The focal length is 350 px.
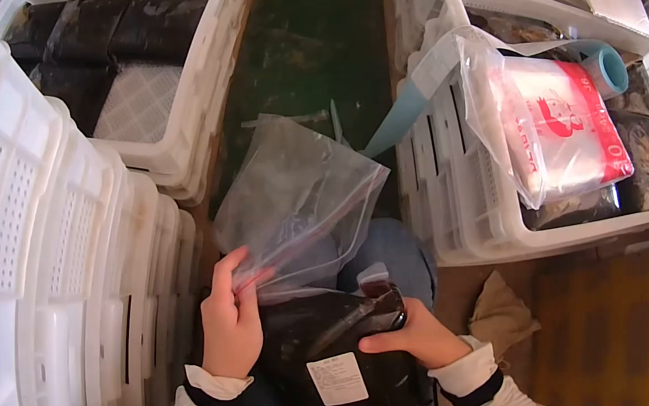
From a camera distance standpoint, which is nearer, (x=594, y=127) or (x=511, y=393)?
(x=511, y=393)

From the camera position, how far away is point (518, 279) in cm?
71.3

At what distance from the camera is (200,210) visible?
69.7 cm

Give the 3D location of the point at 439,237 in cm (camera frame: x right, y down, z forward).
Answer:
(18.0, 5.6, 52.2)

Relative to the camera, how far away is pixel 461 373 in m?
0.310

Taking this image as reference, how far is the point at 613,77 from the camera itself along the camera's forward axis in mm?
397

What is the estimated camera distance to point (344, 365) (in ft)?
1.063

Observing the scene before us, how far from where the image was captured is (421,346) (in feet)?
1.049

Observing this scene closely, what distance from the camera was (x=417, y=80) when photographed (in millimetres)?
467

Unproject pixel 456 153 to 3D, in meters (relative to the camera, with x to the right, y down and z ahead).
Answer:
(0.185, -0.067, 0.456)

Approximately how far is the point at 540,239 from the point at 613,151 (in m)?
0.226

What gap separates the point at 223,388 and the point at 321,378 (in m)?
0.101

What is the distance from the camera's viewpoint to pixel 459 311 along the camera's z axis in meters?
0.687

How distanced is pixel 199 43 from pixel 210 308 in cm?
36.8

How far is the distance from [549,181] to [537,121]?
8.2cm

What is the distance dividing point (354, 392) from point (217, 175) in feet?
2.110

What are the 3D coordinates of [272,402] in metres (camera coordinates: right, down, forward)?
(-0.066, 0.243, 0.366)

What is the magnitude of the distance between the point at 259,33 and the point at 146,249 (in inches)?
32.97

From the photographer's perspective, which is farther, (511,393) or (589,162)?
(589,162)

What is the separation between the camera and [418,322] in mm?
337
